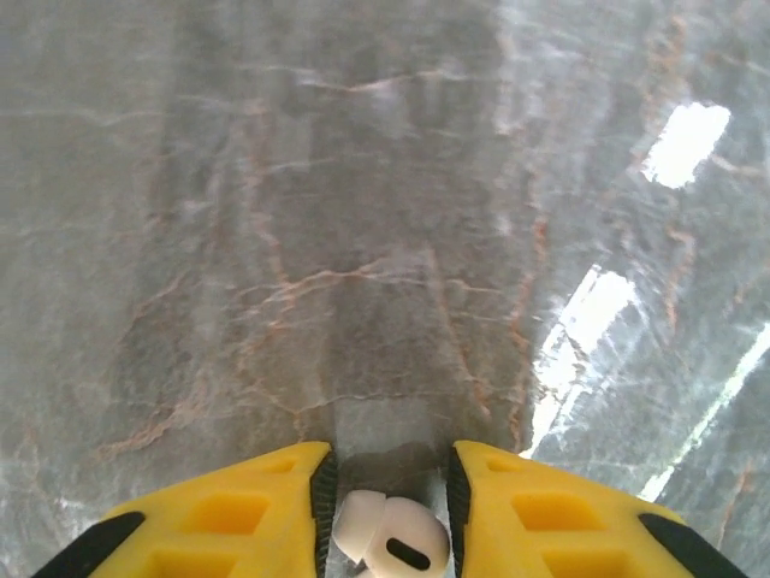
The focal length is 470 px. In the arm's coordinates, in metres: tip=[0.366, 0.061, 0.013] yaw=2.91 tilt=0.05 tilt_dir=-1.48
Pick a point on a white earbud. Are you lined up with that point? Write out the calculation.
White earbud: at (394, 535)
Going straight down, the gripper lands at: (391, 462)
Offset right in the image ≈ 0.001 m
Offset up in the image ≈ -0.009 m
Image right, in the arm's axes = (cos(yaw), sin(yaw)) = (cos(2.91), sin(2.91)) = (-0.973, 0.230)
Image up, in the arm's axes = (-sin(yaw), cos(yaw)) = (-0.230, -0.973)
Move = offset right · image right + offset up · image up = 0.001 · (-0.973, 0.230) + (-0.009) · (-0.230, -0.973) = (0.001, 0.009) m
New position = tip + move = (0.366, 0.061) + (0.001, 0.009) = (0.367, 0.070) m
Length of the move = √(0.001² + 0.009²) = 0.009 m
Lined up (within 0.02 m)? 0.009 < 0.02, so yes
